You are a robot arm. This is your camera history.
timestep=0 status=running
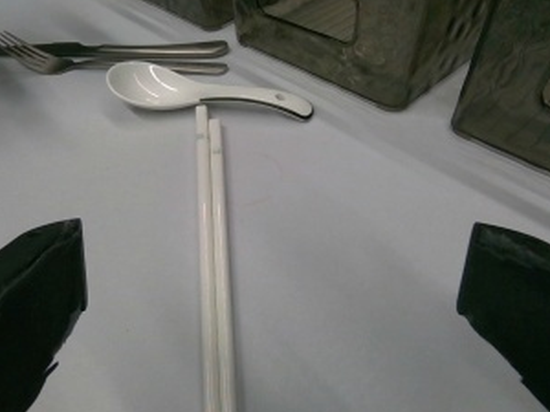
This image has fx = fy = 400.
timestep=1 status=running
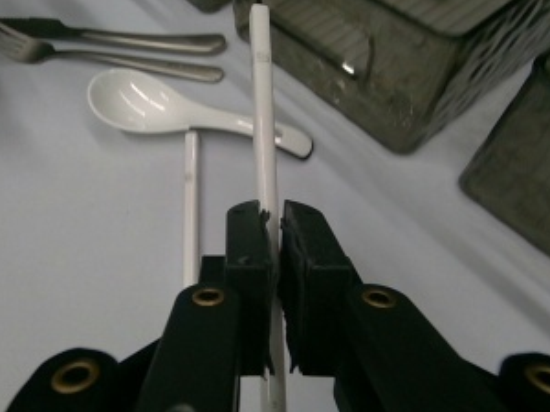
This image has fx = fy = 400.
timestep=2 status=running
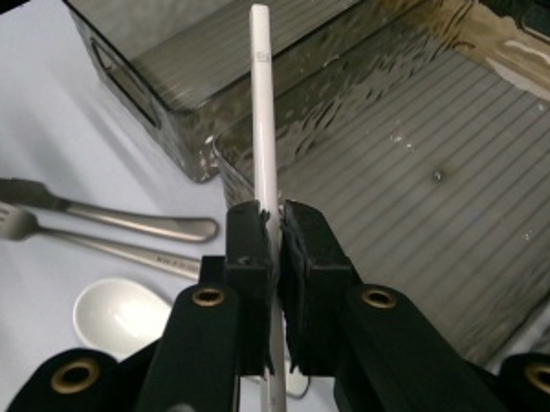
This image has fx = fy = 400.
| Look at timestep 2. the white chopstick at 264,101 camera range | 4.6in. |
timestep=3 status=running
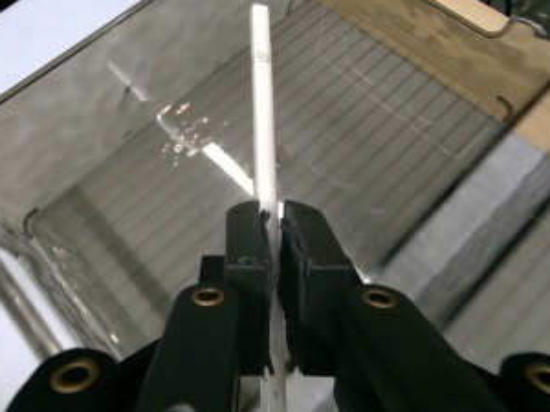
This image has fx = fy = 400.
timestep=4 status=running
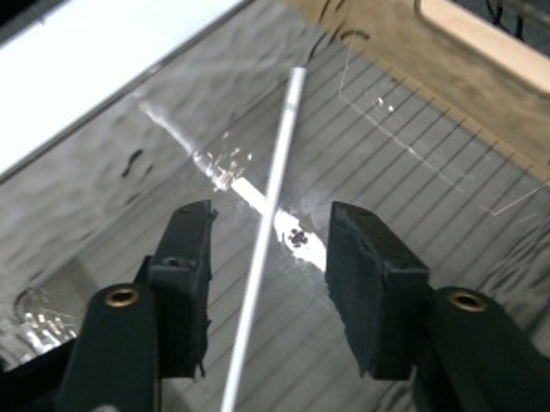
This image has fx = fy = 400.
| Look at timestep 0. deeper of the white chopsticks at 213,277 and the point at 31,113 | The point at 31,113. |
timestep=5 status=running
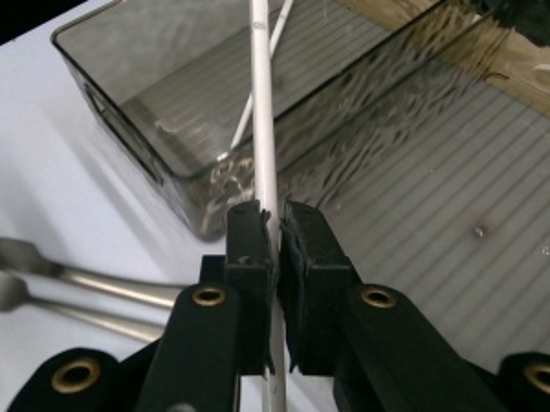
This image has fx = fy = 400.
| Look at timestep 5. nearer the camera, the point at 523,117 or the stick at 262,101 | The stick at 262,101. |
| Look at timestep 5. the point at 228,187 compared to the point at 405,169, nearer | The point at 228,187. |
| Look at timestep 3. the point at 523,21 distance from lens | 8.3in. |
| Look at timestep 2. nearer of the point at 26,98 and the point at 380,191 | The point at 380,191. |
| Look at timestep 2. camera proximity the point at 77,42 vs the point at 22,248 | The point at 22,248. |
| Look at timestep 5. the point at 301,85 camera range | 12.5in. |
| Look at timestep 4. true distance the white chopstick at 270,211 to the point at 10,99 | 7.2in. |
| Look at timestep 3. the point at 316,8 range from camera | 10.6in. |
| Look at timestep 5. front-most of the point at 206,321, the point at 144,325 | The point at 206,321. |
